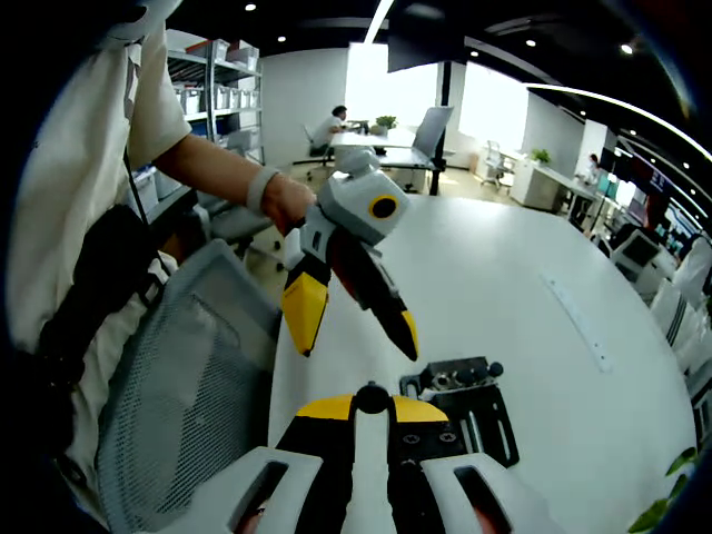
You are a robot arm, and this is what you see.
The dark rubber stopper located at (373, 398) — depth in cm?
11.6
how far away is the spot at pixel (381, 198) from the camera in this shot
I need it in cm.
20.2
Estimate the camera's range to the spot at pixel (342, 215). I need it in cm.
20.7
